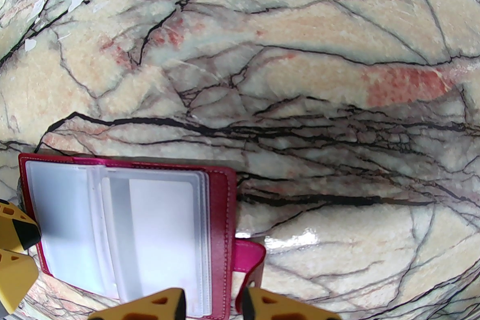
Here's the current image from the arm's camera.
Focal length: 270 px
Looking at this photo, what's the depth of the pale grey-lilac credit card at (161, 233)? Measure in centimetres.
Around 14 cm
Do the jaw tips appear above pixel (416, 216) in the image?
No
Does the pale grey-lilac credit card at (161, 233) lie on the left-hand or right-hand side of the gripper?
Left
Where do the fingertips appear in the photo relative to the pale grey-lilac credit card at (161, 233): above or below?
Below
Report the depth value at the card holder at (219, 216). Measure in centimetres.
Around 14 cm
